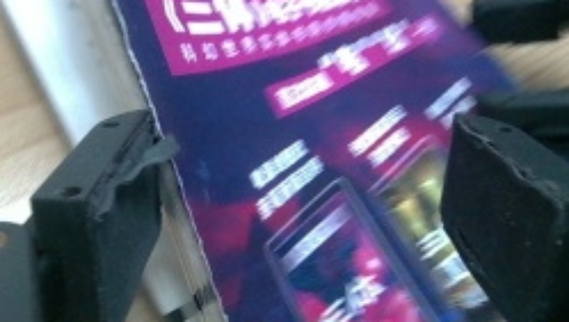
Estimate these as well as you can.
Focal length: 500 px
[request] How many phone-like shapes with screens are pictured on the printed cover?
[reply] There are two phone-like shapes pictured.
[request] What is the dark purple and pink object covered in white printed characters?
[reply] It is a printed item with a glossy cover, like a magazine or a box.
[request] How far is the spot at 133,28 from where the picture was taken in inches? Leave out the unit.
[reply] 5.3
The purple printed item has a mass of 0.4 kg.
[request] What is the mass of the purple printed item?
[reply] 0.4 kg
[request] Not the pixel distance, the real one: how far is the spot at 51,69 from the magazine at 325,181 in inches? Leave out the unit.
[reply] 3.2
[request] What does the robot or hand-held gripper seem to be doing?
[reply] Reaching for or grasping a printed item
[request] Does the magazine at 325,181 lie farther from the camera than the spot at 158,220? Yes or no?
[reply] Yes
